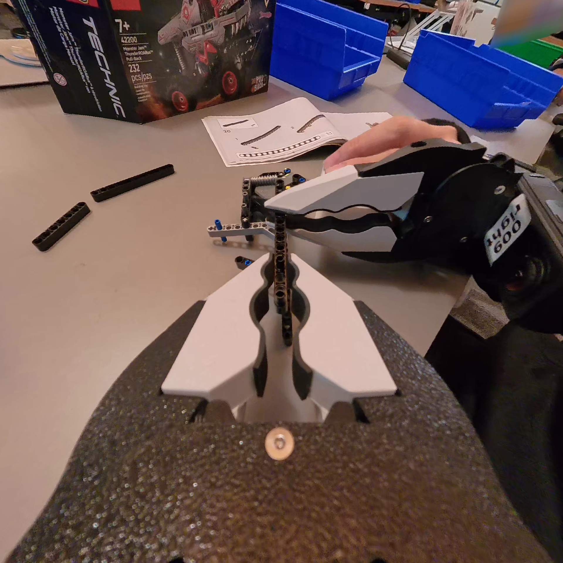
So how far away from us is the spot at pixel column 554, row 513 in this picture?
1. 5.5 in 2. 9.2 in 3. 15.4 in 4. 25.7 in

1.

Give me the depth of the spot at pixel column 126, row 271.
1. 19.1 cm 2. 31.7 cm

1.

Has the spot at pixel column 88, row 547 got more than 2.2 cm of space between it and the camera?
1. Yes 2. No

1.

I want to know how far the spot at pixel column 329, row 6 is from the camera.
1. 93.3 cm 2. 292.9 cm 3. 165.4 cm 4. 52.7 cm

4.

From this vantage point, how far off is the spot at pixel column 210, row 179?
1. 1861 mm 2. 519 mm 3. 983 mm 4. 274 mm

4.

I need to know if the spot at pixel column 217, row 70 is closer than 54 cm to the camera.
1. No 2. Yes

2.

